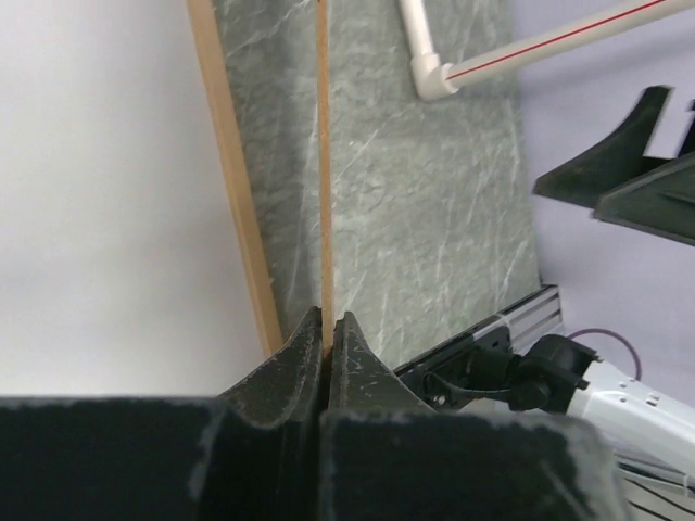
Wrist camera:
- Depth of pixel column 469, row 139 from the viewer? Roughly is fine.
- 64 cm.
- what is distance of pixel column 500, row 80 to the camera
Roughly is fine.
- 70 cm.
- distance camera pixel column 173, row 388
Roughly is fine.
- 36 cm.
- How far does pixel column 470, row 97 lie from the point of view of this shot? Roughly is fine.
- 64 cm.
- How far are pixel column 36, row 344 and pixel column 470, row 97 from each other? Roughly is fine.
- 58 cm.
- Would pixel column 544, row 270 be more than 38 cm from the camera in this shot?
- Yes.
